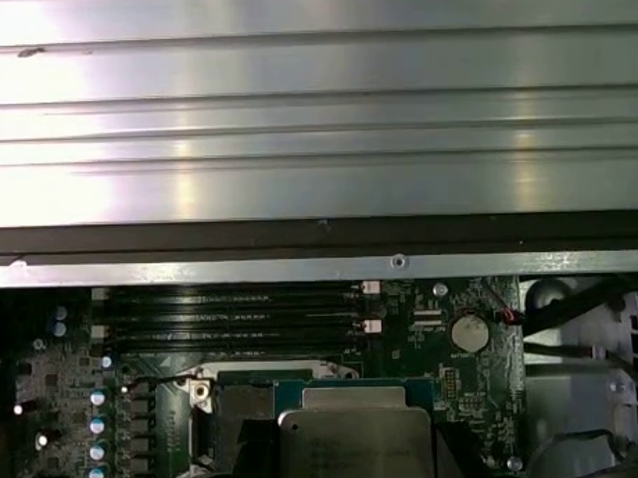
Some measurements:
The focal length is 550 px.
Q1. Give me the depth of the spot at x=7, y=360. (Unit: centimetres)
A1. 31.2cm.

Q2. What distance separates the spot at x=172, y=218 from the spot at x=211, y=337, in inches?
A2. 3.2in.

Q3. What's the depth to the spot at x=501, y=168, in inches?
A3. 13.3in.

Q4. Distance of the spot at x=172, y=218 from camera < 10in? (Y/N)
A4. N.

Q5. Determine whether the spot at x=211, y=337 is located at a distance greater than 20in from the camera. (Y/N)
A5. N.

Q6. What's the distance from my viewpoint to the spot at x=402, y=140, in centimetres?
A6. 34.0cm.

